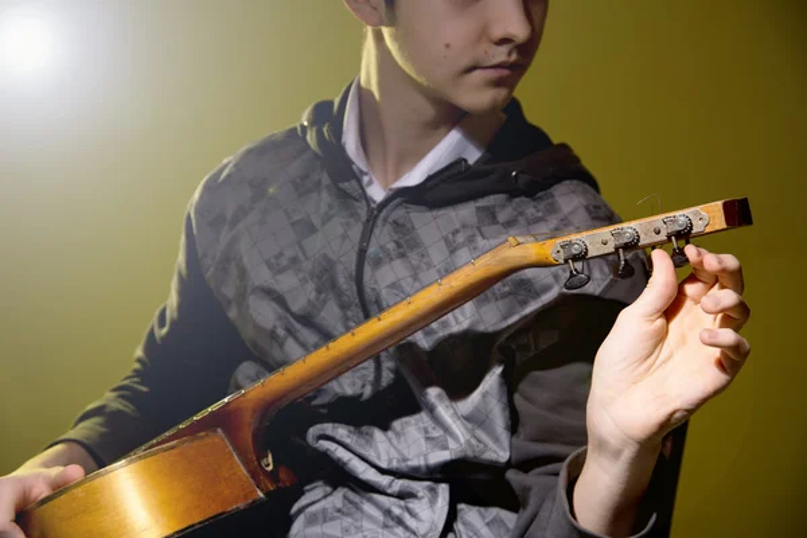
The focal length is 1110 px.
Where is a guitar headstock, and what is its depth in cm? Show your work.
Pixel: (643, 236)
Endpoints: (511, 241), (748, 211)
Size in the image = sqrt((748 - 511)^2 + (241 - 211)^2) = 239 px
Physical size ≈ 19.1 cm
Depth = focal length * physical size / size in the image = 1110 * 19.1 / 239 = 88.7 cm
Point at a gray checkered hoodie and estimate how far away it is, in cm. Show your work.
Pixel: (424, 389)
Endpoints: (170, 300), (589, 369)
Size in the image = sqrt((589 - 170)^2 + (369 - 300)^2) = 425 px
Physical size ≈ 42.2 cm
Depth = focal length * physical size / size in the image = 1110 * 42.2 / 425 = 110.2 cm
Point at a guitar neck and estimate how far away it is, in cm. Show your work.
Pixel: (456, 296)
Endpoints: (144, 447), (741, 199)
Size in the image = sqrt((741 - 144)^2 + (447 - 199)^2) = 646 px
Physical size ≈ 58.1 cm
Depth = focal length * physical size / size in the image = 1110 * 58.1 / 646 = 99.8 cm
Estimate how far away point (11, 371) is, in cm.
129.1
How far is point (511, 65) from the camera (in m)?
1.089
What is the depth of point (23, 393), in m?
1.293
